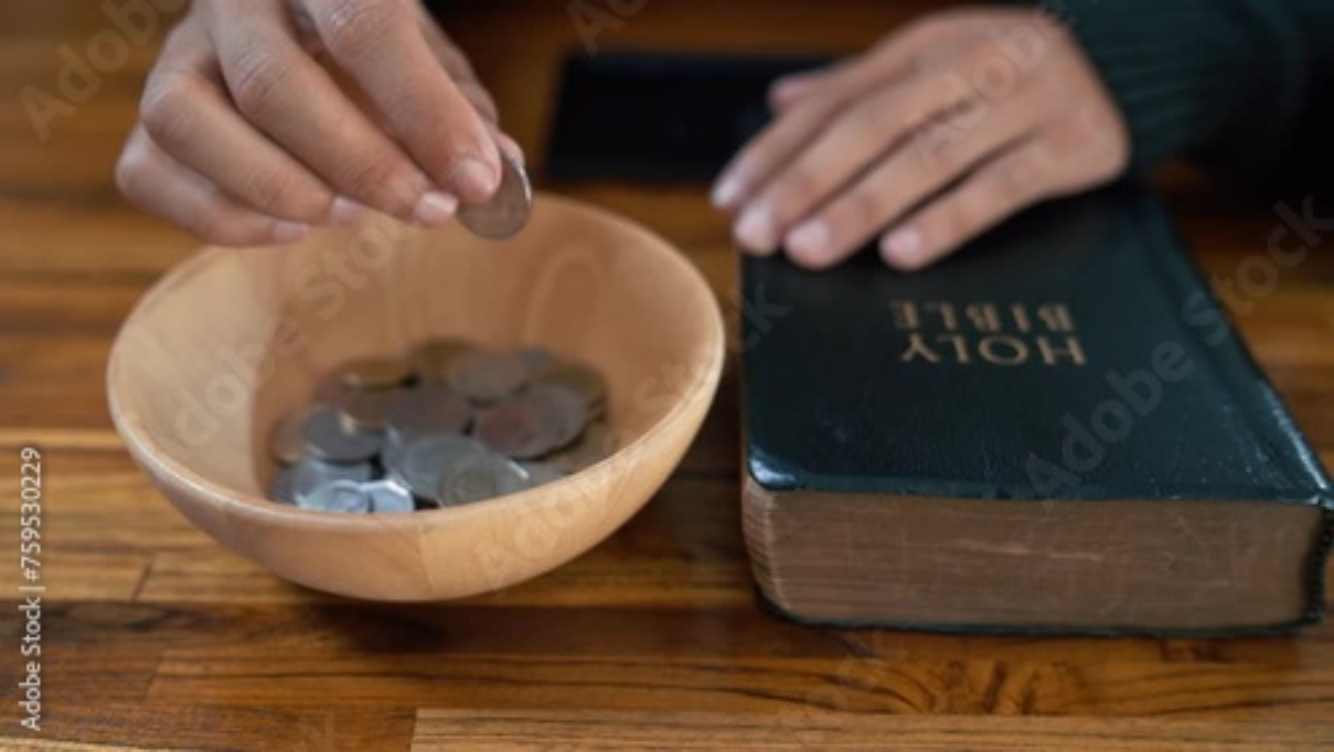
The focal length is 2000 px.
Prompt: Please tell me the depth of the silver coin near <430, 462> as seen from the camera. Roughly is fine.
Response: 537 millimetres

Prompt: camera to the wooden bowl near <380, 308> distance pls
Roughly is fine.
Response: 597 millimetres

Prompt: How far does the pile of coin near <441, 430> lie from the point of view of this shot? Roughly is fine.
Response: 557 millimetres

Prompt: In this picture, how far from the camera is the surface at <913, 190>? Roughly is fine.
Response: 628 millimetres

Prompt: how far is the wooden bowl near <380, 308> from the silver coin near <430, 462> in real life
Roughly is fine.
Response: 77 millimetres

